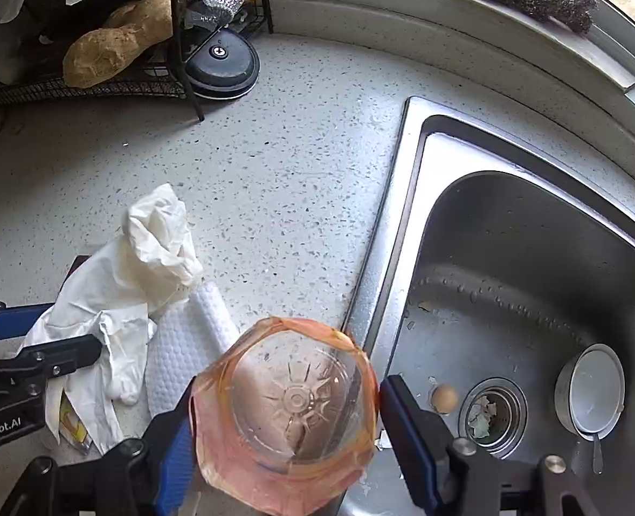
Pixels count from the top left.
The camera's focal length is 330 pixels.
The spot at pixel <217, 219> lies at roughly 0.19 metres from the camera.
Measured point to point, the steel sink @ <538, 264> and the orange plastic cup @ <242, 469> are 0.35 metres apart.
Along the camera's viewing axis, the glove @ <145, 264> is 0.15 metres out.
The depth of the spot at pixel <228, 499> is 0.13 metres.
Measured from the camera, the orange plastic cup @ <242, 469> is 0.08 metres away.
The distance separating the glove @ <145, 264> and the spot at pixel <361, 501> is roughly 0.32 metres.
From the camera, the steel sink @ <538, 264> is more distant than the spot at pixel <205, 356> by 0.15 metres.
